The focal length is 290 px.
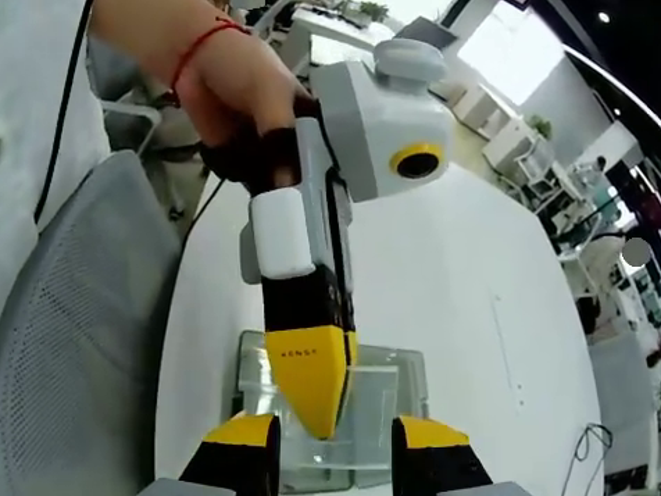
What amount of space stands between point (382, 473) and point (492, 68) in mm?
5508

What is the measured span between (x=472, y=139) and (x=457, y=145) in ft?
2.886

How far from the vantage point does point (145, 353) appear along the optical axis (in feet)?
0.849

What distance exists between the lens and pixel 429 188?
0.675 metres

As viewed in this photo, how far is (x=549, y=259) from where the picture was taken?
2.805 feet

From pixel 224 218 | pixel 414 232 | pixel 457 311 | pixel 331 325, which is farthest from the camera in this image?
pixel 414 232

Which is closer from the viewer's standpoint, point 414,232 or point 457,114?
point 414,232

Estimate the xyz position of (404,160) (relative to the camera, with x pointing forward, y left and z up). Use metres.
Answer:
(0.138, -0.036, 0.044)

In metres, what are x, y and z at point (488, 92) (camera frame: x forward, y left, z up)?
(3.565, -2.339, 2.464)

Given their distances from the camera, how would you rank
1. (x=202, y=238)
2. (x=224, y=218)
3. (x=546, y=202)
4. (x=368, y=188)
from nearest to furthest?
(x=368, y=188), (x=202, y=238), (x=224, y=218), (x=546, y=202)

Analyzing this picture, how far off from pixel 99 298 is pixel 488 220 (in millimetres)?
850

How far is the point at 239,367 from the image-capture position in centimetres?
24.4

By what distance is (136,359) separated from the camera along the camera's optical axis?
0.245 meters

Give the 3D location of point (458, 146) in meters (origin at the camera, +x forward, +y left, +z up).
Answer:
(3.255, -1.564, 1.301)

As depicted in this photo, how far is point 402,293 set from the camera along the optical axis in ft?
1.446

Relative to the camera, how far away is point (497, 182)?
3.186 metres

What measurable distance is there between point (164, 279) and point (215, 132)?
0.222 meters

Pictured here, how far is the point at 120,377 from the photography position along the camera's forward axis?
213 millimetres

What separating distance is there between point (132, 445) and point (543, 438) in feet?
2.299

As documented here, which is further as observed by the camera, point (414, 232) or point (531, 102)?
point (531, 102)

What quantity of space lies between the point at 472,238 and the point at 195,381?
0.633 meters

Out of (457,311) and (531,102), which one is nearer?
(457,311)

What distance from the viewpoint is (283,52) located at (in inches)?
90.71
